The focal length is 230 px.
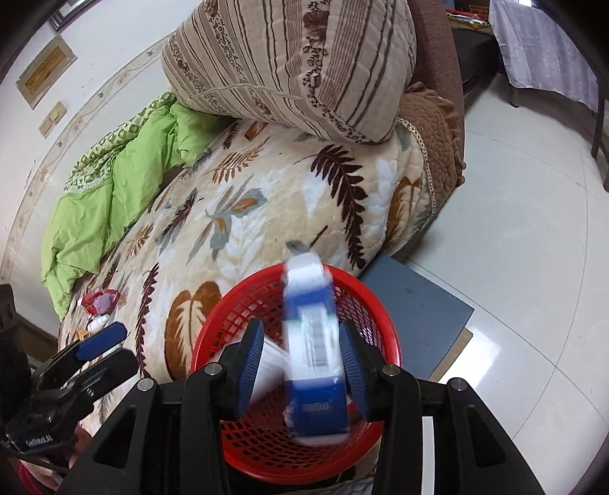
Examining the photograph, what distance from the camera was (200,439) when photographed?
44 mm

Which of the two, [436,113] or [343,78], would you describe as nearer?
[343,78]

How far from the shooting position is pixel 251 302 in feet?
0.854

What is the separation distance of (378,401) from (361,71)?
279mm

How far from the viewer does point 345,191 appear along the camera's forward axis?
29.0cm

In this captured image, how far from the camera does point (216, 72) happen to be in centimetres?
37.2

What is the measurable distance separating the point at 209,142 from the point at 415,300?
0.737m

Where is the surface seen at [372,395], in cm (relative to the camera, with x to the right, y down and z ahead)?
(2.4, 4.5, 6.7)

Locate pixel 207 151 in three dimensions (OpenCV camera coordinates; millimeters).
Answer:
(-288, -345, 625)

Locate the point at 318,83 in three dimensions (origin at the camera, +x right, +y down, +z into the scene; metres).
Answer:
(0.021, -0.200, 0.204)

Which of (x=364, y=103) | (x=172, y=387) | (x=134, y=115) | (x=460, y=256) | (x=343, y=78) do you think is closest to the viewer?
(x=172, y=387)

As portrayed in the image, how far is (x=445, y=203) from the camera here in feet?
2.202

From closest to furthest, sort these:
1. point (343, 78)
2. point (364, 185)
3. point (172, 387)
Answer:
point (172, 387)
point (343, 78)
point (364, 185)

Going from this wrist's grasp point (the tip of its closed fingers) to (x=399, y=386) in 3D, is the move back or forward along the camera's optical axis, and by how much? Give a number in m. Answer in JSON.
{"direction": "back", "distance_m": 0.063}

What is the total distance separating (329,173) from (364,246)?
0.114 meters

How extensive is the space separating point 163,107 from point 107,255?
59.8 centimetres

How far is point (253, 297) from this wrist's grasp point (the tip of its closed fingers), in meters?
0.139

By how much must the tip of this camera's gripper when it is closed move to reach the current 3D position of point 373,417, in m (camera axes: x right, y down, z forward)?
(0.023, 0.015, -0.066)

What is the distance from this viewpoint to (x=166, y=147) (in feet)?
2.152

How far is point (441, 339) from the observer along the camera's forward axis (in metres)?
0.279

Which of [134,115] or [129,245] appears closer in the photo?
[129,245]

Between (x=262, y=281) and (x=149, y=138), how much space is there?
75.6cm

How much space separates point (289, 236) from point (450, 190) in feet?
1.226

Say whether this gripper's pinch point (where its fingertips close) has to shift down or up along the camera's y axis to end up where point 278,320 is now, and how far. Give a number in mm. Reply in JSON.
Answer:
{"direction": "down", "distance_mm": 37}

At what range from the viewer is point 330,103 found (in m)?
0.225

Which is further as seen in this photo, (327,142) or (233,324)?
(327,142)

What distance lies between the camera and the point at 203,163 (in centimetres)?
57.2
